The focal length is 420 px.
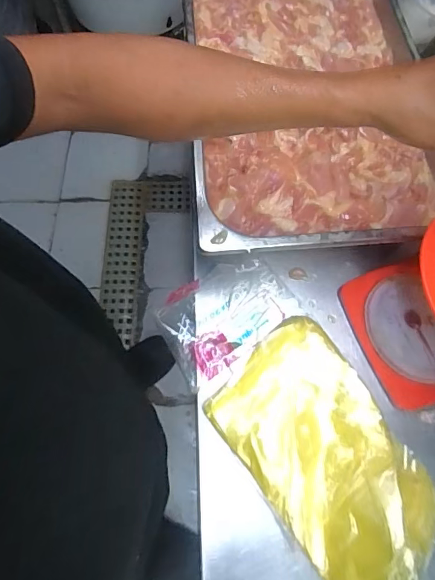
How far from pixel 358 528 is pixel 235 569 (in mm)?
119

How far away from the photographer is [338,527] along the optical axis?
0.473 m

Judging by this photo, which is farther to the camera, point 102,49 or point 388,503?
point 388,503

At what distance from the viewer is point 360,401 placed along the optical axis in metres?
0.497

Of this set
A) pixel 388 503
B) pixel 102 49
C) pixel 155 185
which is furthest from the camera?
pixel 155 185

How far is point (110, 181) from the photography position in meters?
1.420

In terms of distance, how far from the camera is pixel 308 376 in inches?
20.05

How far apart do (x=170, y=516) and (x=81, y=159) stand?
3.434ft

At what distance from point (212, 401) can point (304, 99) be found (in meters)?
0.335

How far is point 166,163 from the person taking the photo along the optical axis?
141.2 centimetres

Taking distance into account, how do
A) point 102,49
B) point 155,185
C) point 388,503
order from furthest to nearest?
1. point 155,185
2. point 388,503
3. point 102,49

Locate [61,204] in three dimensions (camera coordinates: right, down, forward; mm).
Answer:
(-532, -325, 1416)

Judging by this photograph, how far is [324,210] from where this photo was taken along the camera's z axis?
49.5 cm

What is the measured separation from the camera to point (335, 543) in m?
0.471

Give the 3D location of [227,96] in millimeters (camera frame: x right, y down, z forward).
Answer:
(7, -143, 274)

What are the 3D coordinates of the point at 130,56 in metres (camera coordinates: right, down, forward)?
(-0.063, -0.168, 0.261)

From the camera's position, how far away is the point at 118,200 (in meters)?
1.418

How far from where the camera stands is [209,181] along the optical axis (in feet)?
1.627

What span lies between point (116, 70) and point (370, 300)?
376mm

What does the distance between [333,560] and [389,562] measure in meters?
0.049

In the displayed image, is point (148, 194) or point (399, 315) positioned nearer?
point (399, 315)

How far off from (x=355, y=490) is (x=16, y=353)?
0.343m
